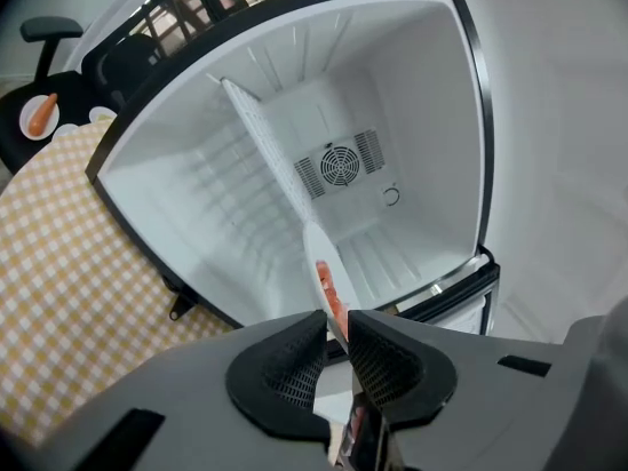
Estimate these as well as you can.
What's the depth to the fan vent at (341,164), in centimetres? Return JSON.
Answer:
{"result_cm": 33.8}
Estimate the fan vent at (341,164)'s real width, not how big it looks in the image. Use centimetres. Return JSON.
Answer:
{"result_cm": 7.8}
